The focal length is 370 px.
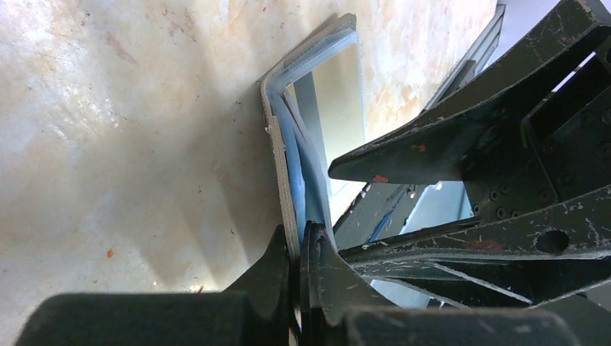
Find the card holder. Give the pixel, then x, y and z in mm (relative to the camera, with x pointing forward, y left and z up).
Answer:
[276,135], at (135, 11, 14)

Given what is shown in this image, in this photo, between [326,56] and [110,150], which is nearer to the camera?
[110,150]

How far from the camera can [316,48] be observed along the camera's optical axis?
183 millimetres

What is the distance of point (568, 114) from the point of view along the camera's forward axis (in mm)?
156

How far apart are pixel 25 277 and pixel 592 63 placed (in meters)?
0.211

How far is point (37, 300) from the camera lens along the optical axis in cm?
10.5

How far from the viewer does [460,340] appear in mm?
32

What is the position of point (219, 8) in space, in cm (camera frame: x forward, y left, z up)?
(13.4, 3.1, 6.0)

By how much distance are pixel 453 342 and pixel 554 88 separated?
6.77 inches

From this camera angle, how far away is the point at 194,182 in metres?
0.145

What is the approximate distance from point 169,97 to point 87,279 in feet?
0.214

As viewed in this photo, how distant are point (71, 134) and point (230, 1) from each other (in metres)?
0.074

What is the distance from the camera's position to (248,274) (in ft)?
0.303

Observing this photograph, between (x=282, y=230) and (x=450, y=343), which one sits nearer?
(x=450, y=343)

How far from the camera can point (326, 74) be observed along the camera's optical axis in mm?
197

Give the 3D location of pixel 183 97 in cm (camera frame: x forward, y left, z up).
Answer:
(13.1, 4.3, 2.7)

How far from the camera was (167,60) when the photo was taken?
12.1 cm

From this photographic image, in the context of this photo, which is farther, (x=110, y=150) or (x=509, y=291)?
(x=509, y=291)
